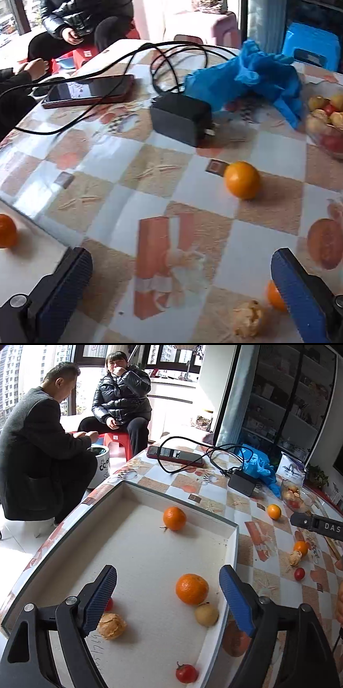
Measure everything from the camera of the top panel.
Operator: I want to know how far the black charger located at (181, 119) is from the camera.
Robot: about 256 mm
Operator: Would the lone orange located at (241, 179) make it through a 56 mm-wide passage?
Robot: yep
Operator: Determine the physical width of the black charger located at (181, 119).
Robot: about 71 mm
